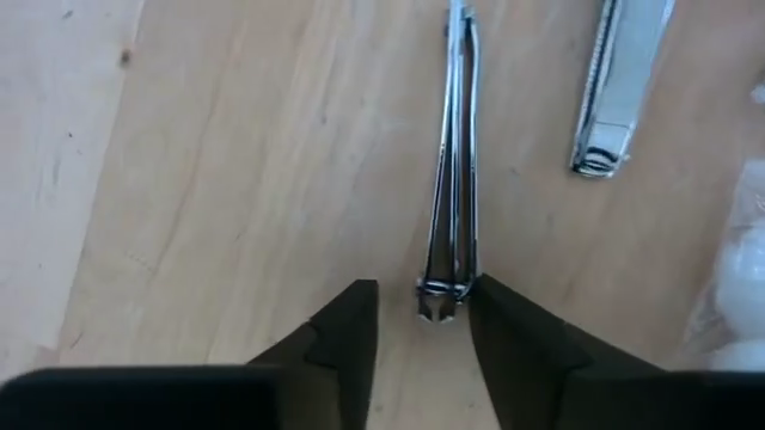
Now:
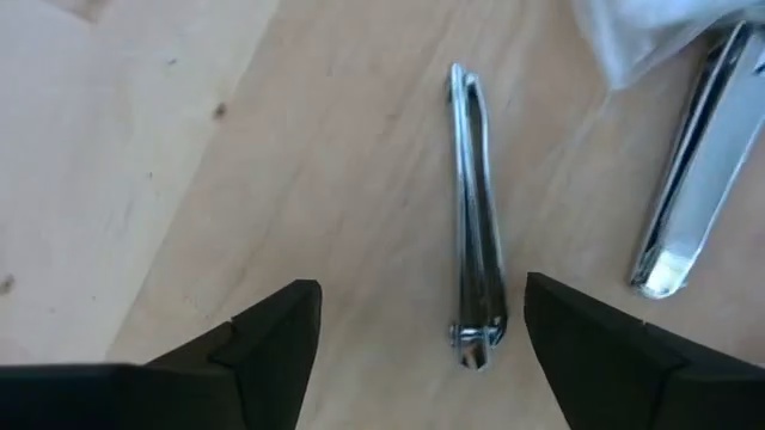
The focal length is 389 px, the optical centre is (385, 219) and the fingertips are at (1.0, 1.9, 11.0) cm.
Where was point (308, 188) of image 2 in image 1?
[226, 123]
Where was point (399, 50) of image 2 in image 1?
out of view
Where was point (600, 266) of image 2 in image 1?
[540, 151]
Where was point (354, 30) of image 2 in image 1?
out of view
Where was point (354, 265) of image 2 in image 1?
[283, 197]
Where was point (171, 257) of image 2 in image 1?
[105, 214]
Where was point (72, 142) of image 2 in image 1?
out of view
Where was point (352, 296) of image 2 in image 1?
[286, 229]
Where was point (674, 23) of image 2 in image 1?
out of view
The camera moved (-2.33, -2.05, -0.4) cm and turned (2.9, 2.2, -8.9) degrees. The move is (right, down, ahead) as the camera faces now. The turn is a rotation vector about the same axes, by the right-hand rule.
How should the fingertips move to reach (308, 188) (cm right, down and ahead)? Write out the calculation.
Match in image 1: (226, 123)
Lens distortion: small
Without the rotation = (226, 123) rotated by (-2.9, -2.2, 8.9) degrees = (226, 118)
Disparity in x = 226 - 308 = -82 px
Pixels from centre = 226 - 385 = -159 px
Depth = (focal length · move right - pixels from centre · move ahead) / disparity = (389 · (-2.33) - (-159) · (-0.4)) / (-82) = (-906.37 - 63.6) / (-82) = -969.97 / (-82) = 11.8 cm
Right of the camera = (x - centre x) · depth / focal length = (308 - 385) · 11.8 / 389 = -2.3 cm
Down from the camera = (y - centre y) · depth / focal length = (188 - 219) · 11.8 / 389 = -0.9 cm
Offset = (right, down, depth) - fingertips = (-2.3, -0.9, 11.8) - (1.0, 1.9, 11.0) = (-3.3, -2.8, 0.8) cm
If I closed now, would that point be between the fingertips? no
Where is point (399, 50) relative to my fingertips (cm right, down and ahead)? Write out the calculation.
Match in image 1: out of view, so can't triangulate
Estimated depth ≈ 11.5 cm
Right of the camera = (x - centre x) · depth / focal length = (399 - 385) · 11.5 / 389 = 0.4 cm
Down from the camera = (y - centre y) · depth / focal length = (50 - 219) · 11.5 / 389 = -5.0 cm
Offset = (right, down, depth) - fingertips = (0.4, -5.0, 11.5) - (1.0, 1.9, 11.0) = (-0.6, -6.9, 0.5) cm
If I closed now, would that point be between the fingertips? no
